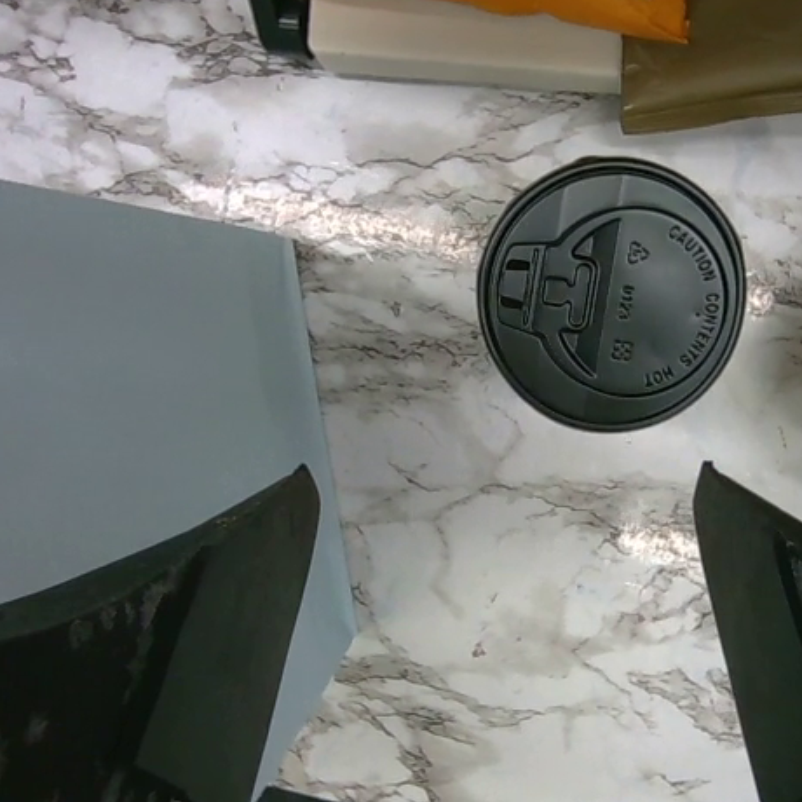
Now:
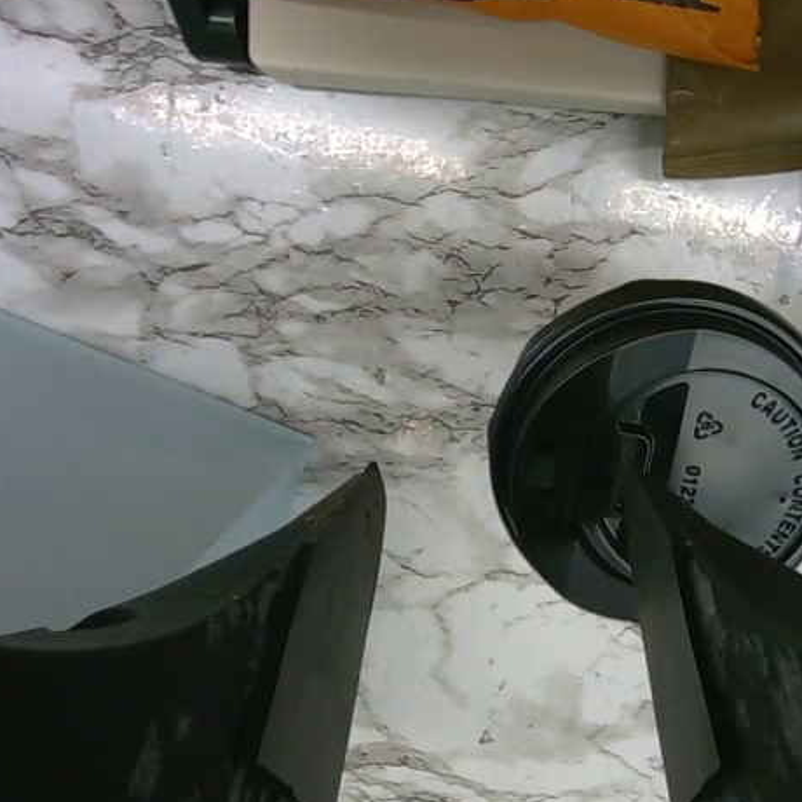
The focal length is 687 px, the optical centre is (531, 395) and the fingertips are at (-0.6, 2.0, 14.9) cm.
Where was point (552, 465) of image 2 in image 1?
[522, 282]
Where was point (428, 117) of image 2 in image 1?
[441, 100]
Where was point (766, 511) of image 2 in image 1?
[685, 323]
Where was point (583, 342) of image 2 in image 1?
[540, 191]
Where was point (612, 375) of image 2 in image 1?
[563, 208]
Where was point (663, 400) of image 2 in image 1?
[604, 234]
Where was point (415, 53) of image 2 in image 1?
[432, 40]
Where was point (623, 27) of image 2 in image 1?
[584, 11]
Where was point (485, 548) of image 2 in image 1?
[481, 463]
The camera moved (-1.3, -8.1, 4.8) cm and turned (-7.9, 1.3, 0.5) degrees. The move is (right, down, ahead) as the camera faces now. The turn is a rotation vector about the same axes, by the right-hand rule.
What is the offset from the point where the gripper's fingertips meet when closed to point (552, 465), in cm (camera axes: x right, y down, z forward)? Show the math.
In image 1: (522, 282)
Lens distortion: small
Without the rotation = (522, 282) rotated by (7.9, -1.3, -0.5) degrees = (504, 182)
Disparity in y = 182 - 465 = -283 px
Pixels from centre = 182 - 395 = -213 px
Depth = (focal length * move down - pixels from centre * move ahead) / disparity = (687 * (-8.1) - (-213) * 4.8) / (-283) = (-5564.7 - (-1022.4)) / (-283) = -4542.3 / (-283) = 16.1 cm
Right of the camera = (x - centre x) * depth / focal length = (552 - 531) * 16.1 / 687 = 0.5 cm
Down from the camera = (y - centre y) * depth / focal length = (465 - 395) * 16.1 / 687 = 1.6 cm
Offset = (right, down, depth) - fingertips = (0.5, 1.6, 16.1) - (-0.6, 2.0, 14.9) = (1.1, -0.4, 1.2) cm
Between the fingers? maybe
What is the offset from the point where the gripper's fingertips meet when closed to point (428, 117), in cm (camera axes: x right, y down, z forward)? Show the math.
In image 1: (441, 100)
Lens distortion: small
Without the rotation = (441, 100) rotated by (7.9, -1.3, -0.5) degrees = (415, -20)
Disparity in y = -20 - 117 = -137 px
Pixels from centre = -20 - 395 = -415 px
Depth = (focal length * move down - pixels from centre * move ahead) / disparity = (687 * (-8.1) - (-415) * 4.8) / (-137) = (-5564.7 - (-1992)) / (-137) = -3572.7 / (-137) = 26.1 cm
Right of the camera = (x - centre x) * depth / focal length = (428 - 531) * 26.1 / 687 = -3.9 cm
Down from the camera = (y - centre y) * depth / focal length = (117 - 395) * 26.1 / 687 = -10.6 cm
Offset = (right, down, depth) - fingertips = (-3.9, -10.6, 26.1) - (-0.6, 2.0, 14.9) = (-3.3, -12.6, 11.2) cm
Between the fingers? no
